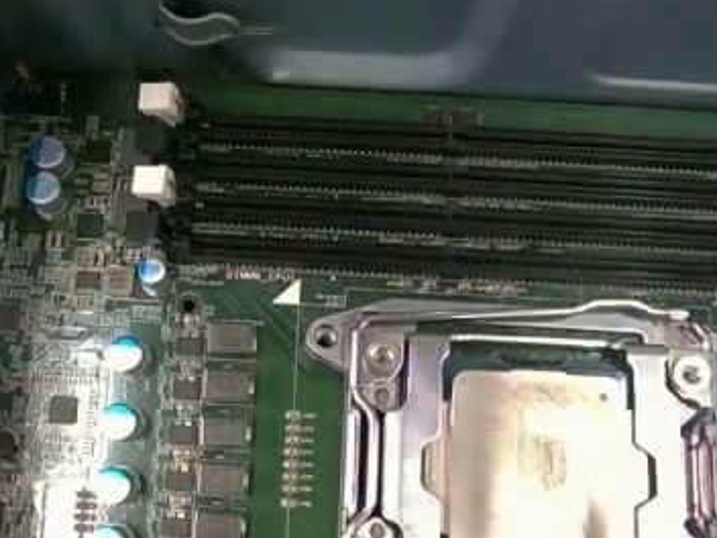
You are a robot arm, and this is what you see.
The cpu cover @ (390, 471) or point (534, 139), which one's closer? the cpu cover @ (390, 471)
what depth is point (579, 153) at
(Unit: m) Close to 0.201 meters.
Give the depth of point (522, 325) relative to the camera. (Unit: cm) 19.0 centimeters, roughly.
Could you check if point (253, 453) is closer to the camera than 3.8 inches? No
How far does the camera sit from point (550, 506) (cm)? Its depth is about 17.3 centimeters.
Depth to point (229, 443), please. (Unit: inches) 6.8 inches from the camera.
